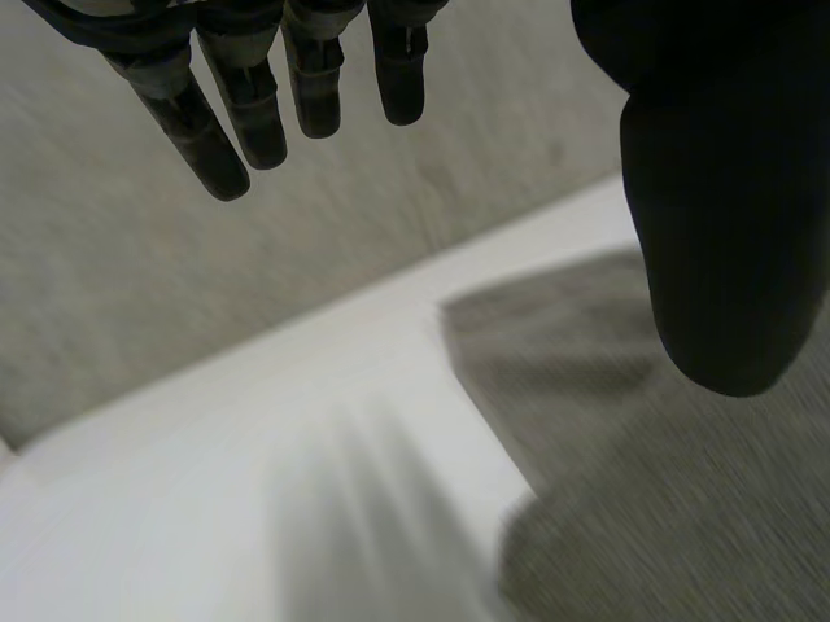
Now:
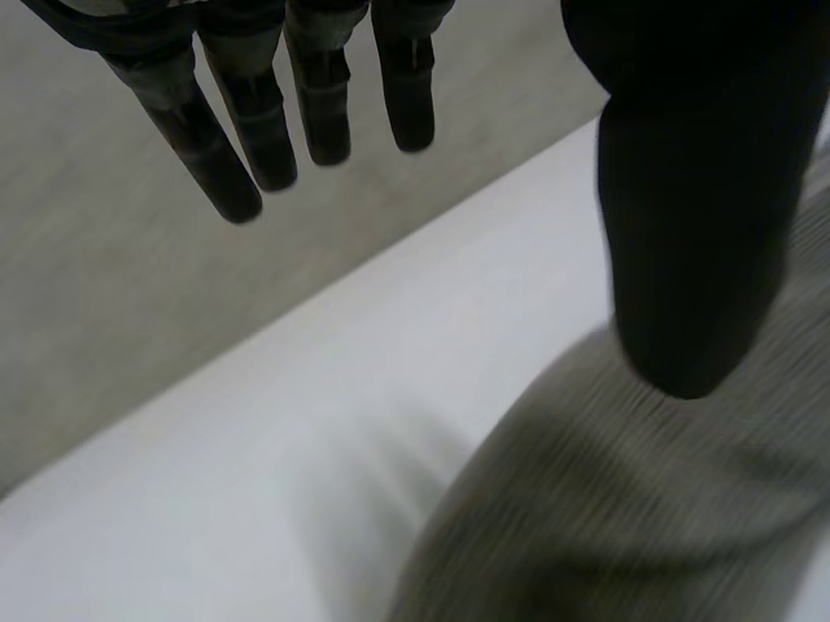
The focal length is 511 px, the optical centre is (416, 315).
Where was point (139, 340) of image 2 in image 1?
[165, 331]
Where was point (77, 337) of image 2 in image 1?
[105, 320]
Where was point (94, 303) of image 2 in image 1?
[126, 289]
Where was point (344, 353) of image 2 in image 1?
[368, 378]
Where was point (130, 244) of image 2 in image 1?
[170, 235]
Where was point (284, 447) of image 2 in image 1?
[296, 471]
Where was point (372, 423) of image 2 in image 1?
[390, 460]
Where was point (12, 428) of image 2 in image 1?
[29, 401]
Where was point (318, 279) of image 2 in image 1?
[350, 294]
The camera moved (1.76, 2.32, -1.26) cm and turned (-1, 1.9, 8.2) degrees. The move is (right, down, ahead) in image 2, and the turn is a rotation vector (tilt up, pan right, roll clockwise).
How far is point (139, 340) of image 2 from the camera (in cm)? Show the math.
Match in image 1: (165, 331)
Lens distortion: small
Corrected for the turn = (165, 331) rotated by (1, -1.9, -8.2) degrees = (148, 360)
Shift in y = 360 - 340 = 20 px
Pixels from centre = 360 - 315 = 45 px
Depth = (focal length * move down - pixels from centre * move ahead) / shift = (511 * 2.32 - 45 * (-1.26)) / 20 = (1185.52 - (-56.7)) / 20 = 1242.22 / 20 = 62.1 cm
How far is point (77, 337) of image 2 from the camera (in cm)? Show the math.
Match in image 1: (105, 320)
Lens distortion: small
Corrected for the turn = (105, 320) rotated by (1, -1.9, -8.2) degrees = (85, 358)
Shift in y = 358 - 337 = 21 px
Pixels from centre = 358 - 315 = 43 px
Depth = (focal length * move down - pixels from centre * move ahead) / shift = (511 * 2.32 - 43 * (-1.26)) / 21 = (1185.52 - (-54.18)) / 21 = 1239.7 / 21 = 59.0 cm
